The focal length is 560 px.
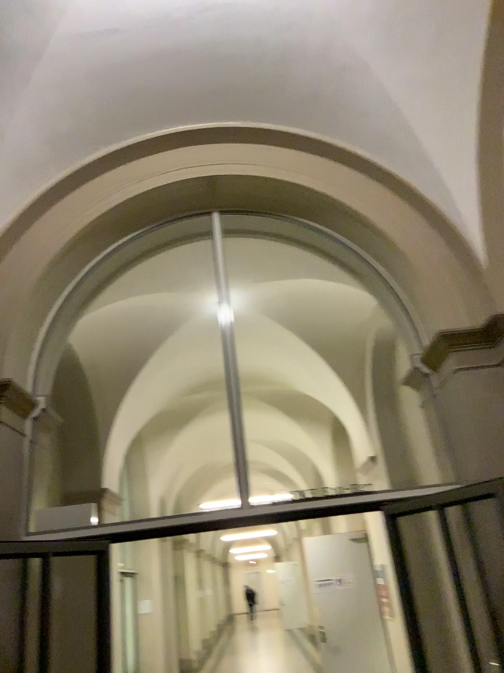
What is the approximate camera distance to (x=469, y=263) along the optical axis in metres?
3.46

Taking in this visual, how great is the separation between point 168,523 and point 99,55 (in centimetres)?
271

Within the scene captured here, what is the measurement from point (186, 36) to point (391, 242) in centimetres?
181

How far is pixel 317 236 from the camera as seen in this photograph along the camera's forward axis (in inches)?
174

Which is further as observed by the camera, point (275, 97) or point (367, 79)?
point (275, 97)

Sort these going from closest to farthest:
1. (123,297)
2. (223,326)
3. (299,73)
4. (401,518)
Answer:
(401,518) → (299,73) → (223,326) → (123,297)

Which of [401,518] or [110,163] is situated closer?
[401,518]

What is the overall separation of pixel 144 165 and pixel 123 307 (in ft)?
3.89

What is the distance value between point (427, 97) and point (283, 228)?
152 centimetres

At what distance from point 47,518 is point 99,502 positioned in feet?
1.04

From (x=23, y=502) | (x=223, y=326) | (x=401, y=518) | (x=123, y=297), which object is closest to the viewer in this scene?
(x=401, y=518)

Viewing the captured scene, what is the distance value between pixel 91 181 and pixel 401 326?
256 cm

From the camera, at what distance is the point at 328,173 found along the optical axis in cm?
385

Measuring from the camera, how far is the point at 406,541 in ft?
9.97

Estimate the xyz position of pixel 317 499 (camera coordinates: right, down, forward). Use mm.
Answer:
(395, 1002, 3303)

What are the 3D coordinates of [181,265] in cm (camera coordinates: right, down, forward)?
(-58, -53, 463)

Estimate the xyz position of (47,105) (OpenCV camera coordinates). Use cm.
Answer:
(-117, -129, 322)

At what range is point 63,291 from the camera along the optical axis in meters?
3.77

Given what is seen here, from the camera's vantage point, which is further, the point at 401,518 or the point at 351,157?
the point at 351,157

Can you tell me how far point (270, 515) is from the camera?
10.8ft

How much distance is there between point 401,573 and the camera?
10.1 ft

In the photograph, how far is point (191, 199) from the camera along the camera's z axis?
405 centimetres

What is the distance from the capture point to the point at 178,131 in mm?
3824
